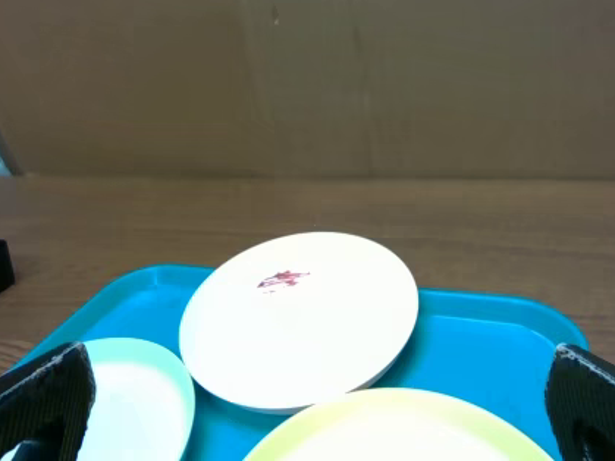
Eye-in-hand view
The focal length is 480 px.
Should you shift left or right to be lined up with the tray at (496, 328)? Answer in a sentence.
The side of the gripper that the tray at (496, 328) is on is the right.
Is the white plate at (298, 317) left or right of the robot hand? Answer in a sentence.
Horizontally, the white plate at (298, 317) is offset from the gripper to the left.
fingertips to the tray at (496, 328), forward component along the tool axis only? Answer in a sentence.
The forward offset of the tray at (496, 328) from the gripper's fingertips along the tool axis is 8.4 inches.
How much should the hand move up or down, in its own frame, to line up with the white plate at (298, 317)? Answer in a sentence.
In gripper coordinates, the vertical correction needed to align with the white plate at (298, 317) is 7.3 inches down.
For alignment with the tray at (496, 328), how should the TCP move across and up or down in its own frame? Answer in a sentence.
The sideways and vertical offset from the gripper's axis to the tray at (496, 328) is 5.3 inches right and 6.7 inches down.
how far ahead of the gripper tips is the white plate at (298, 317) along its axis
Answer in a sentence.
Projected onto the approach axis, the distance from the fingertips to the white plate at (298, 317) comes to 9.7 inches.
